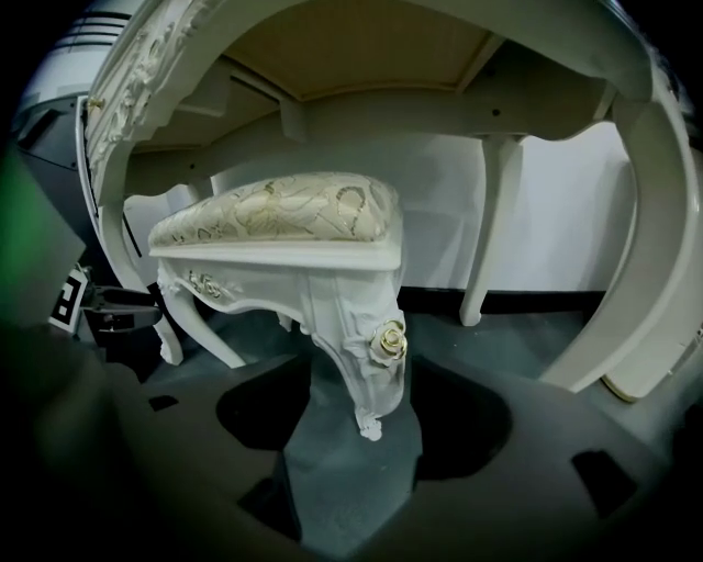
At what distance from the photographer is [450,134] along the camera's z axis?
0.270 meters

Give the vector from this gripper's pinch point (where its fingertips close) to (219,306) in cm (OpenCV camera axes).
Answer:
(-12.7, -2.4, 3.0)

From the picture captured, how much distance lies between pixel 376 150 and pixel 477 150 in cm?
25.2

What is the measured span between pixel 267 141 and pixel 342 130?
19.7 centimetres

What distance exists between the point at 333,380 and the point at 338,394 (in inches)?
1.54

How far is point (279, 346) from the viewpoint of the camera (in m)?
0.473

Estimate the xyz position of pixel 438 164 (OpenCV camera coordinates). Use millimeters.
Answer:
(208, -281, 337)

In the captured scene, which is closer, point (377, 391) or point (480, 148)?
point (377, 391)

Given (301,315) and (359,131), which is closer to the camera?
(301,315)

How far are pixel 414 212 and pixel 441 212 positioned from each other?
0.073 meters

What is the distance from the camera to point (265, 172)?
387 mm

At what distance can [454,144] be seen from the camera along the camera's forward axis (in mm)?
290

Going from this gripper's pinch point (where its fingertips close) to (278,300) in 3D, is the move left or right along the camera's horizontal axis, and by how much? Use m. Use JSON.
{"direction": "left", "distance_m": 0.045}

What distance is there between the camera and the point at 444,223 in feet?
1.357

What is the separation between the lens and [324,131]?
0.992 ft

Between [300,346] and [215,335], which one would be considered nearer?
[215,335]

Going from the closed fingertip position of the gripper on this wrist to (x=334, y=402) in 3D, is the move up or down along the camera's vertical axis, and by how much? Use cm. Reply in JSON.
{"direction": "down", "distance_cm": 23.7}

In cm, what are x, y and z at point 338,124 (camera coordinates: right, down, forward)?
(-3.4, -33.8, 28.8)

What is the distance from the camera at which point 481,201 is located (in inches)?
14.21

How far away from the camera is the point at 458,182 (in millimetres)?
351

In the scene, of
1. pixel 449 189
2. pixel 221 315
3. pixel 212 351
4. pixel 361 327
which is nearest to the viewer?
pixel 361 327

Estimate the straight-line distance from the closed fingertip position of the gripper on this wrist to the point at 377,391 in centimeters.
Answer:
3.8

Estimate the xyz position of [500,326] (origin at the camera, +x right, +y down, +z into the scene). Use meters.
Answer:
(0.496, 0.166, 0.446)

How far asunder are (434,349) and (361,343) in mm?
448

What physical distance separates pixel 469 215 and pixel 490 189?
10.1cm

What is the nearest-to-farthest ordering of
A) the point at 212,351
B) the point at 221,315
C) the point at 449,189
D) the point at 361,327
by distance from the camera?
the point at 361,327 < the point at 212,351 < the point at 449,189 < the point at 221,315

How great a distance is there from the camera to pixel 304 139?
1.052ft
